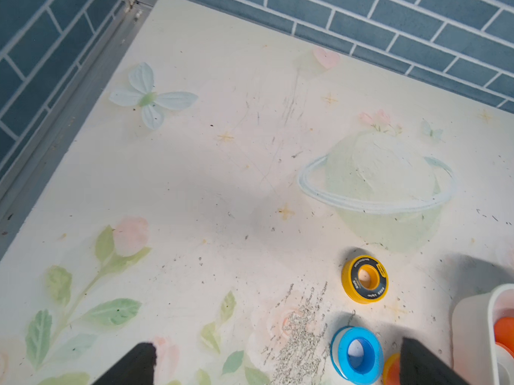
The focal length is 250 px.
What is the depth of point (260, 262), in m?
0.317
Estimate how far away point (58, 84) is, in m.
0.394
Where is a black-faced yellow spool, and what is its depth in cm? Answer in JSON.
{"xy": [365, 281], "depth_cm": 32.9}
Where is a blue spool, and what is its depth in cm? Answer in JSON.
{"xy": [363, 373], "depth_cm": 27.6}
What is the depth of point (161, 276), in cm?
29.1
